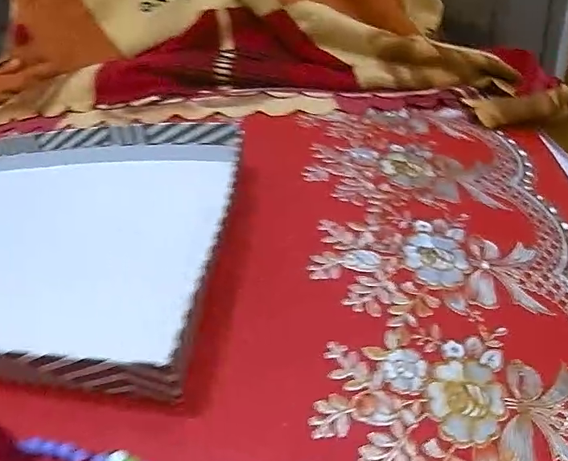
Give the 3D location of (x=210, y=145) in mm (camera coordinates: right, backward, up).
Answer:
(-56, -397, 70)

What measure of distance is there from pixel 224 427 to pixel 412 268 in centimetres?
16.4

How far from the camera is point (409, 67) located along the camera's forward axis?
522mm

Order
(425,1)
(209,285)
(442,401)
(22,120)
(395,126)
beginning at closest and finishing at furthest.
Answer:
(442,401) → (209,285) → (395,126) → (22,120) → (425,1)

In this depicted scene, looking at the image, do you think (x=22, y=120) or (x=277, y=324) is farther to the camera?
(x=22, y=120)

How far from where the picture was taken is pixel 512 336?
0.283 m

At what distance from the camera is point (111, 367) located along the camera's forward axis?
0.711 feet

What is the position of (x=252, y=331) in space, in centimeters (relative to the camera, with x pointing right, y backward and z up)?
(-1.8, -27.9, -5.8)

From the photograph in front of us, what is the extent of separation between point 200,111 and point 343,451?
1.188 ft

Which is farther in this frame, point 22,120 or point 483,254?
point 22,120

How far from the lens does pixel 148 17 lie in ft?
1.810

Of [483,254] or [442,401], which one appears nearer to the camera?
[442,401]

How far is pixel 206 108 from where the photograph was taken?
0.487 metres

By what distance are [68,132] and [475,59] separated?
0.430 meters

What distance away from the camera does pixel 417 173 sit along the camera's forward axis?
1.343ft

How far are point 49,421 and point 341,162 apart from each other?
300 mm

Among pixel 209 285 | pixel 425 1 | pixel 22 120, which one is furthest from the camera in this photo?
pixel 425 1

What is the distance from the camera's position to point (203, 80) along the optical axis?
516mm

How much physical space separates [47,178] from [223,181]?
15.8 cm

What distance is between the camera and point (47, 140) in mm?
402

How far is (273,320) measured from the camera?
0.936ft

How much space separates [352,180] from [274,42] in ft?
0.804

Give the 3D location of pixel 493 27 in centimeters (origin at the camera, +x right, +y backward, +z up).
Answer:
(35.4, -73.7, 36.2)
